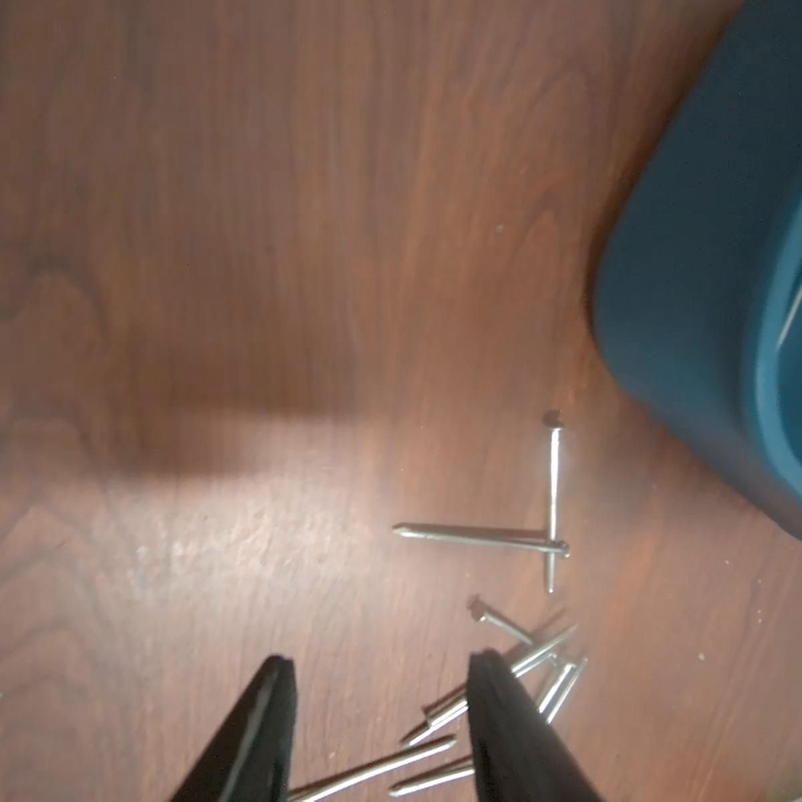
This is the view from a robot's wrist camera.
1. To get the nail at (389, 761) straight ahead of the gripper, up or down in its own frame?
You'd move down.
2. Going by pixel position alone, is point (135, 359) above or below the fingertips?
Point (135, 359) appears above the fingertips in the frame.
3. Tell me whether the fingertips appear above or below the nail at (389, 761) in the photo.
The fingertips appear above the nail at (389, 761) in the photo.
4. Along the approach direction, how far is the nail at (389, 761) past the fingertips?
4.1 cm in the pointing direction.
